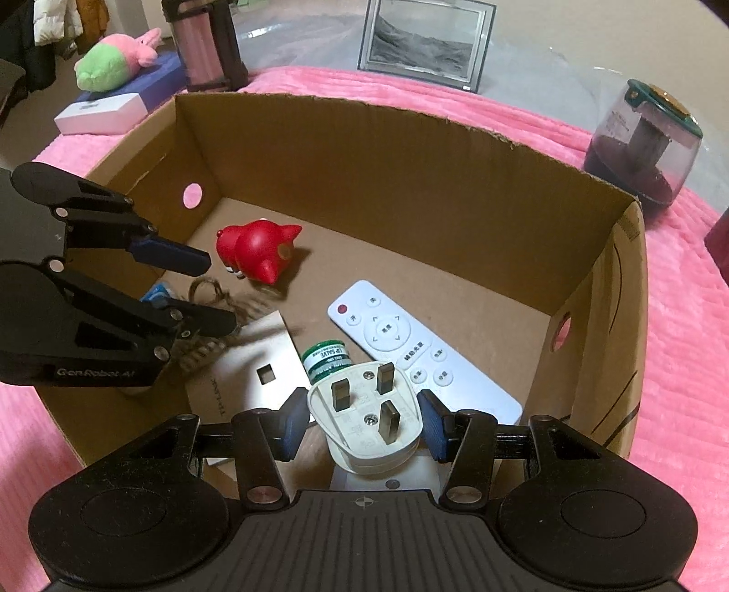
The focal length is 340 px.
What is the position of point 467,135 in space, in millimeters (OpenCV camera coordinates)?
(52, -89, 148)

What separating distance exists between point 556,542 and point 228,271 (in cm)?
28.4

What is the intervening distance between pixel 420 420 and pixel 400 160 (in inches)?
5.65

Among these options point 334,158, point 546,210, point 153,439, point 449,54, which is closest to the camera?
point 153,439

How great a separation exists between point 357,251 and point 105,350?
0.676 feet

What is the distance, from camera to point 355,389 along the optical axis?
139mm

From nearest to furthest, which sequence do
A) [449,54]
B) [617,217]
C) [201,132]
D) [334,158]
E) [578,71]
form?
1. [617,217]
2. [334,158]
3. [201,132]
4. [449,54]
5. [578,71]

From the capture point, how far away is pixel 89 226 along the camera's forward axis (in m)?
0.13

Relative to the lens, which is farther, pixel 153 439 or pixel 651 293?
pixel 651 293

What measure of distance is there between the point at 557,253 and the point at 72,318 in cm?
24.2

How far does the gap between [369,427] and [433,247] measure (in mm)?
154

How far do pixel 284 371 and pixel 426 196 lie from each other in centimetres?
14.6

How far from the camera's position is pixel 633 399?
0.08 m

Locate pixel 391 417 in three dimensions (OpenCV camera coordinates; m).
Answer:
(0.010, 0.036, 0.115)

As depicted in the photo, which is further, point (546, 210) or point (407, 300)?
point (407, 300)

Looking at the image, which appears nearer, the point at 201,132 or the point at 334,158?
the point at 334,158

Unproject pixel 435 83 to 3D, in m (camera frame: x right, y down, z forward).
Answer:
(0.118, -0.380, 0.459)

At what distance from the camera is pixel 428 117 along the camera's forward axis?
0.15 metres

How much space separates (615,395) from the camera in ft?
0.30

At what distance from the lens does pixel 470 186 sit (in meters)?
0.17

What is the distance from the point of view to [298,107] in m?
0.18

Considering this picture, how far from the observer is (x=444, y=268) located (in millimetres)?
254

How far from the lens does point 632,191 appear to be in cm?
26.6
